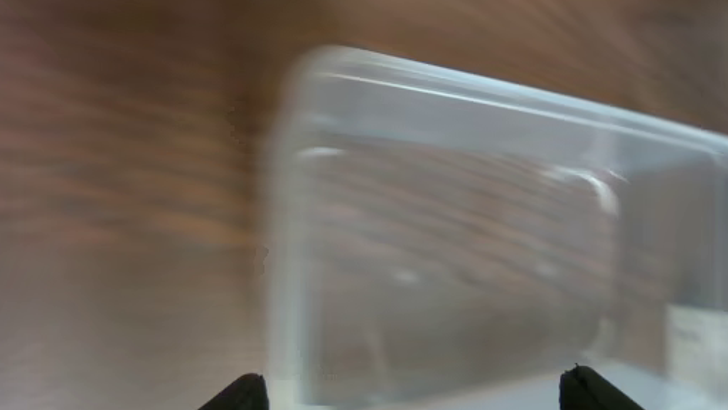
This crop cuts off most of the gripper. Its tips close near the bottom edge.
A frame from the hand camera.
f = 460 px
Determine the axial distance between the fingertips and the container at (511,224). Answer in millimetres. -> 232 millimetres
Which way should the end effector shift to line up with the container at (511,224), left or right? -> right
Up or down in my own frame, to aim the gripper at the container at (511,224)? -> down
